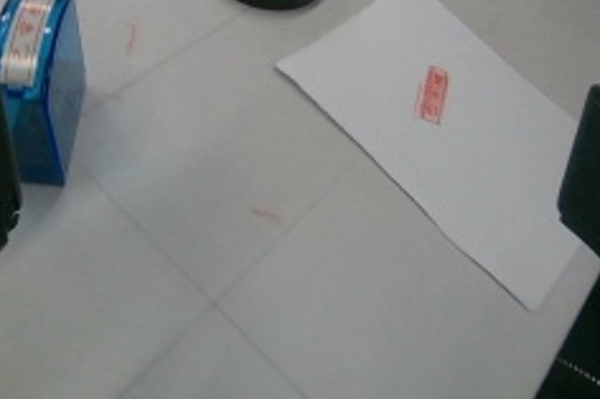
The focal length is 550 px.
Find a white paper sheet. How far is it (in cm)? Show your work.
Location: (476, 163)
Edges: (349, 19), (568, 235)
Size in pixels = sqrt((568 - 349)^2 + (235 - 19)^2) = 308 px
Actual size ≈ 14.5 cm
Distance from the camera = focal length * actual size / size in pixels = 550 * 14.5 / 308 = 25.9 cm
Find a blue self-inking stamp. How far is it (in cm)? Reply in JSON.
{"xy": [36, 82], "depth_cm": 16.5}
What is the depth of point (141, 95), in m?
0.23
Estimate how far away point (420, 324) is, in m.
0.21
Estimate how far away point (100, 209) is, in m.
0.20
